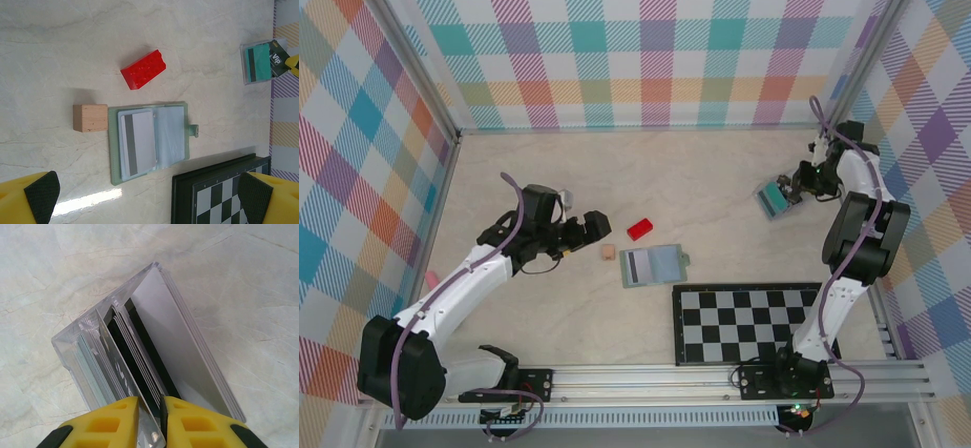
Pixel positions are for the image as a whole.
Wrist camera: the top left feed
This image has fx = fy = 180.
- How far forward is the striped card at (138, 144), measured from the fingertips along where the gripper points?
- Around 148 mm.
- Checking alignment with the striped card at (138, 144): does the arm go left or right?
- Left.
